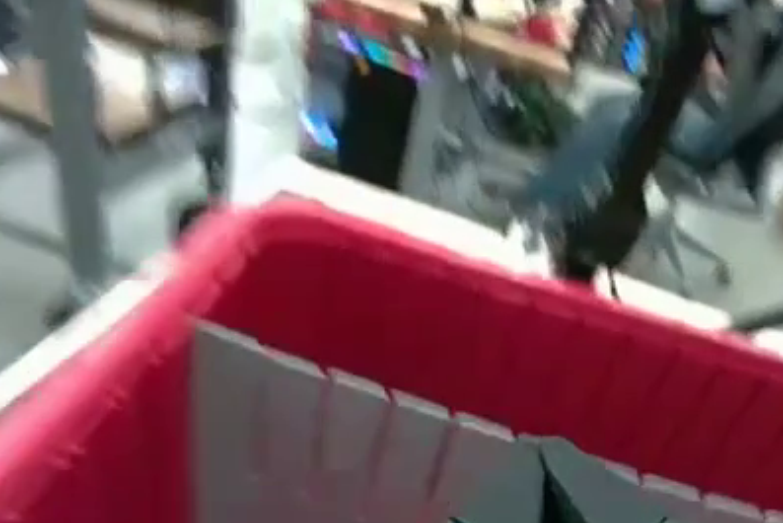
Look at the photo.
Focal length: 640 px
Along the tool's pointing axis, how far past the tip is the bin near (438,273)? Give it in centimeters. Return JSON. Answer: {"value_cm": 28.4}
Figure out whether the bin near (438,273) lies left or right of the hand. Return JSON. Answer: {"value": "left"}
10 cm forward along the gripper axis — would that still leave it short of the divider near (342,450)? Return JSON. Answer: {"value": true}
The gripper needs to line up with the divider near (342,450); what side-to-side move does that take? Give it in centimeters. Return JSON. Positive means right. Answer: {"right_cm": -8.5}
